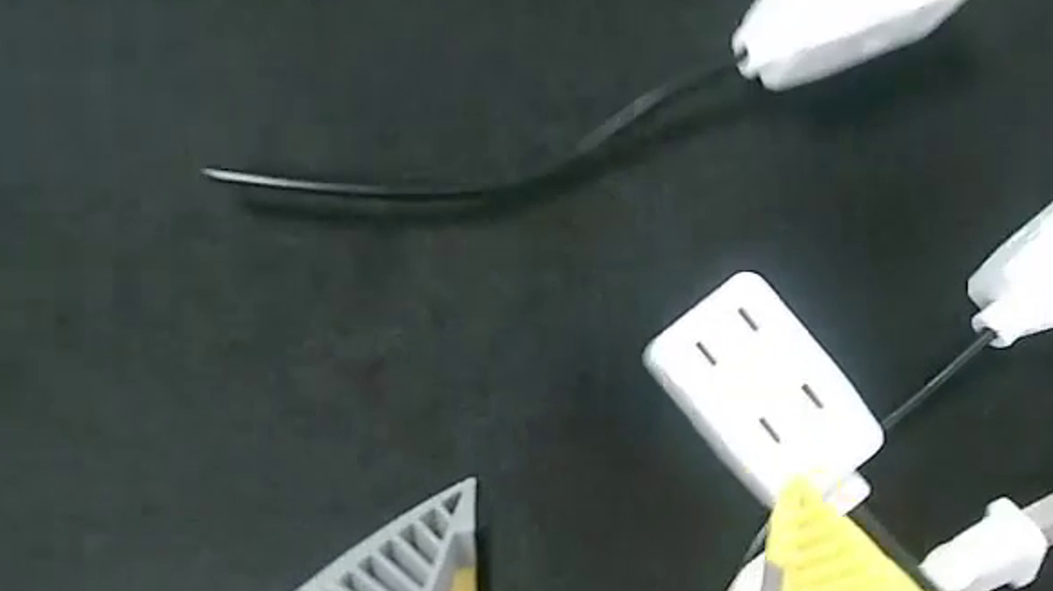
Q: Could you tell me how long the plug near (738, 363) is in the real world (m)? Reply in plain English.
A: The real-world length of the plug near (738, 363) comes to approximately 0.056 m.
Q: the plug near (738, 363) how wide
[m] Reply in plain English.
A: The plug near (738, 363) has a width of 0.032 m.
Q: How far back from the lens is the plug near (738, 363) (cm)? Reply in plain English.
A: In this image, the depth of the plug near (738, 363) is roughly 18.4 cm.
